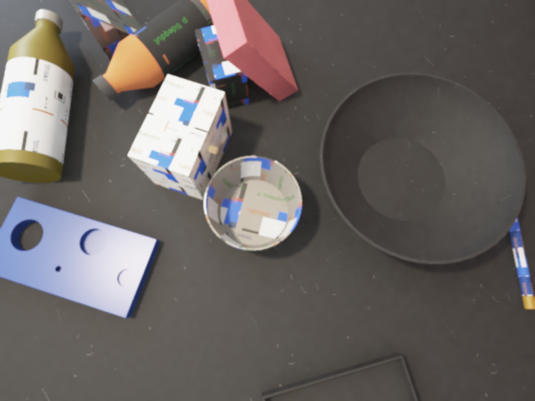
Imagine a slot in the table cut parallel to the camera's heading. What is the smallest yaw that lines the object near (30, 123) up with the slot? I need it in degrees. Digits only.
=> 5
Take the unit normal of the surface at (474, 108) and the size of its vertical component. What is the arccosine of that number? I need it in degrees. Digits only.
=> 60
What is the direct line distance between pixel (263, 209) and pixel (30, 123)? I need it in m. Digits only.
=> 0.277
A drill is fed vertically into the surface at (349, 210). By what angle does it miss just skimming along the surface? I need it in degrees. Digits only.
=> 44
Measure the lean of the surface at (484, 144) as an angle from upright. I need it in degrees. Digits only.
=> 42
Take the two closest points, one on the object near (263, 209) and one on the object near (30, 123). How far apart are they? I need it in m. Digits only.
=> 0.179
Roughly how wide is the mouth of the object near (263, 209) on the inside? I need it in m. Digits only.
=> 0.102
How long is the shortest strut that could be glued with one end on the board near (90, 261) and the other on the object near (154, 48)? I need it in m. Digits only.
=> 0.146
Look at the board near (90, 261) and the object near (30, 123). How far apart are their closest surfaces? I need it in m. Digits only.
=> 0.021
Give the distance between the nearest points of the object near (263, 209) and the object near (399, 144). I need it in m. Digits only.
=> 0.027
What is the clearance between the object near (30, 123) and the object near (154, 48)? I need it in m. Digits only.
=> 0.031
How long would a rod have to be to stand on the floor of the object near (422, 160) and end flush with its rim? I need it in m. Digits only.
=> 0.057
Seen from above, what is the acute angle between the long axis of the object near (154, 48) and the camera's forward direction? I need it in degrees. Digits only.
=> 44
